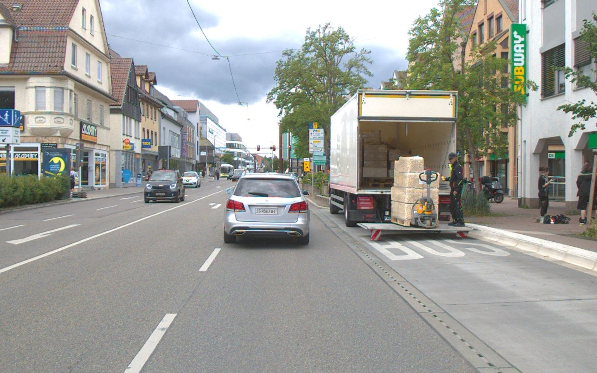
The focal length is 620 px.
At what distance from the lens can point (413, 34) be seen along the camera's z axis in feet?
76.0

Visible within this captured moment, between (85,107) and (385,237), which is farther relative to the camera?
(85,107)

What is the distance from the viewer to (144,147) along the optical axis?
209 feet

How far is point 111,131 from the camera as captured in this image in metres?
54.6

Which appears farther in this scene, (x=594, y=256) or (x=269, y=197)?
(x=269, y=197)

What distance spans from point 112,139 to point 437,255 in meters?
47.5

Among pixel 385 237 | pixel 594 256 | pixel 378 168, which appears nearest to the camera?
pixel 594 256

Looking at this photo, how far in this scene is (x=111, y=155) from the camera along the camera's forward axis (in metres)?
54.7

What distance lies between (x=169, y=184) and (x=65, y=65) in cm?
1375

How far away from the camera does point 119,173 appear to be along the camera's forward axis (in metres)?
54.8

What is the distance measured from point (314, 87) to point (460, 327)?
6742 cm

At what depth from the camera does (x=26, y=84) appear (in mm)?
38329

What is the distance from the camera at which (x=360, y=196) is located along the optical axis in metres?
15.8

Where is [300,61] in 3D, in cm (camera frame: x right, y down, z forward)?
(25, -1279, 6657)

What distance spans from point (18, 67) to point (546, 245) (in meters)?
35.4

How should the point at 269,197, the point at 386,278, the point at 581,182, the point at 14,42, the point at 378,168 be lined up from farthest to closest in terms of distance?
the point at 14,42 → the point at 378,168 → the point at 581,182 → the point at 269,197 → the point at 386,278

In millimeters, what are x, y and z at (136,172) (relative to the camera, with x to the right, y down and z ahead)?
(-16070, -1341, 61491)

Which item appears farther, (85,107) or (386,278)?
(85,107)

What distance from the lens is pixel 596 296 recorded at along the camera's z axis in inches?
302

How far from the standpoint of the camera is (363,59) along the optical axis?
76.3 m

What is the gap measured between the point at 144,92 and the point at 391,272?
57912 millimetres

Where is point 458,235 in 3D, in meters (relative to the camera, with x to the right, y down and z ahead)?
(3.65, 1.07, 14.33)

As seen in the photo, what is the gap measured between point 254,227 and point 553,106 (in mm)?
15926
